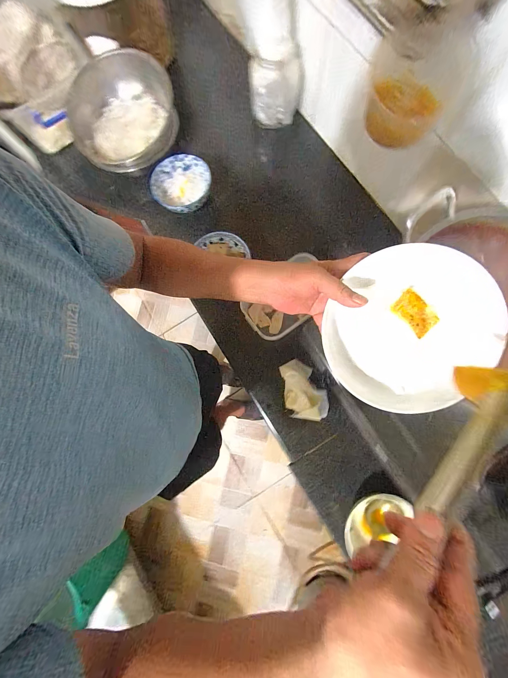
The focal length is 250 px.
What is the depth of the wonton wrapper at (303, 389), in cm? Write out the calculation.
Edges: (300, 361), (300, 419)
True span: about 15.5 cm
Span in pixels = 419 - 361 = 58 px
Distance from the camera = focal length * true span / span in pixels = 250 * 15.5 / 58 = 66.8 cm
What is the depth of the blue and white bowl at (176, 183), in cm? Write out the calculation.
Edges: (149, 183), (211, 183)
True span: about 18.7 cm
Span in pixels = 211 - 149 = 62 px
Distance from the camera = focal length * true span / span in pixels = 250 * 18.7 / 62 = 75.4 cm
